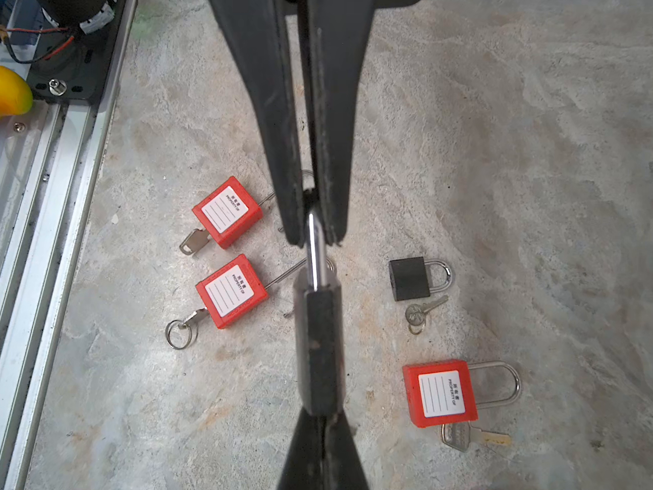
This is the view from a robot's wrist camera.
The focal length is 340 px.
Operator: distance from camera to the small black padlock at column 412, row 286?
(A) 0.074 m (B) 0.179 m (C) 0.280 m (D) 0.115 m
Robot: (C) 0.280 m
